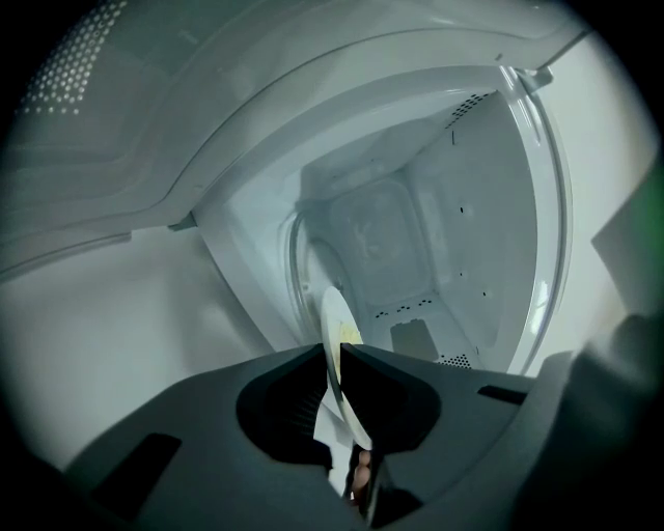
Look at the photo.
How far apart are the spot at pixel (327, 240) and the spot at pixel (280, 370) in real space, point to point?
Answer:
9.0 inches
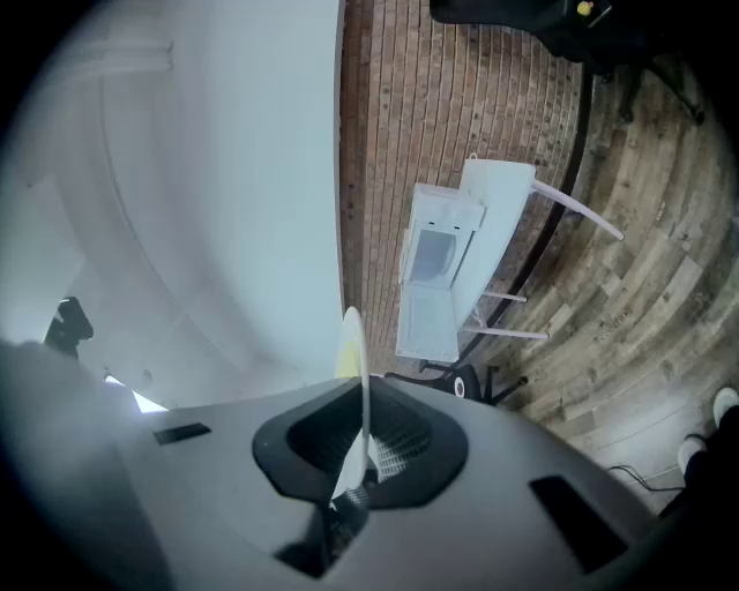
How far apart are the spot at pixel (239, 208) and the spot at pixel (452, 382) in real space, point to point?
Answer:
78.9 inches
